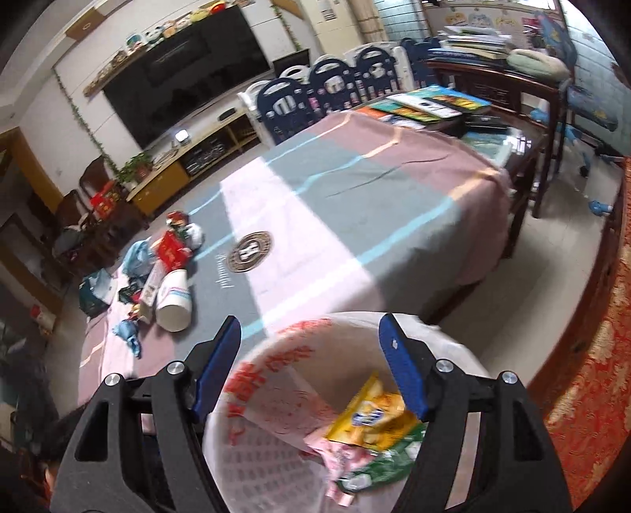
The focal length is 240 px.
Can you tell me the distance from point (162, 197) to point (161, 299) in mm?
2238

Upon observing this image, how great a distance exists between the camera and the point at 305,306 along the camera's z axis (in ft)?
0.874

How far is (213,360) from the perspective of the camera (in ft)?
0.266

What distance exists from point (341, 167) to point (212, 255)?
280 millimetres

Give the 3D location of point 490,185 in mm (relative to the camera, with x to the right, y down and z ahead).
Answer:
(256, -102, 270)

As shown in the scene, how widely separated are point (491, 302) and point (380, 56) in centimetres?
172.4

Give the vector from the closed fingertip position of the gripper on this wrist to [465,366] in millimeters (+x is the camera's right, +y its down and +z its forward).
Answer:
(122, 52, 24)

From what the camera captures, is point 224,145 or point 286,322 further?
point 224,145

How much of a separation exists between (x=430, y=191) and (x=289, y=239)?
214mm

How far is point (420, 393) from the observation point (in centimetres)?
6.3

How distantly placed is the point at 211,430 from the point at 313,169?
0.456 metres

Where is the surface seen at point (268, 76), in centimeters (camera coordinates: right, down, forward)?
(-48.2, -196.9, 210.3)

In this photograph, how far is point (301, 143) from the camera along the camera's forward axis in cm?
57.7

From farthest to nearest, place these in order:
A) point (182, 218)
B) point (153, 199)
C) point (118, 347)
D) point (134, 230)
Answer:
point (134, 230), point (153, 199), point (182, 218), point (118, 347)

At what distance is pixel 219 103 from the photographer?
2.103 meters

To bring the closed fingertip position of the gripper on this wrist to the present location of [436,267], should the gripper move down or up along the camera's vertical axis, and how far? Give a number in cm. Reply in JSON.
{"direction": "up", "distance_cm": 2.3}

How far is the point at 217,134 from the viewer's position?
79.24 inches

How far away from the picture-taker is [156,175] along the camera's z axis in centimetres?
187.4

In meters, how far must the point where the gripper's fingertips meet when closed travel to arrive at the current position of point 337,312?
0.130

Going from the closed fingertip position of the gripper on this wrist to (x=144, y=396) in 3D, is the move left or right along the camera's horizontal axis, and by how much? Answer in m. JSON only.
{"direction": "left", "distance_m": 0.059}

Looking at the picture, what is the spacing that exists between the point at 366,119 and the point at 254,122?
4.734 feet

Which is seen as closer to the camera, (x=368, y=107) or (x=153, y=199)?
(x=368, y=107)

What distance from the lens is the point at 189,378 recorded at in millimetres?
69

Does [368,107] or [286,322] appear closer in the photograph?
[286,322]

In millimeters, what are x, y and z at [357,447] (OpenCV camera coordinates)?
(58, 246, 237)

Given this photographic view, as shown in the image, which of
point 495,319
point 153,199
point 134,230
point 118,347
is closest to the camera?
point 118,347

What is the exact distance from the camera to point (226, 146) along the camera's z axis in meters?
2.105
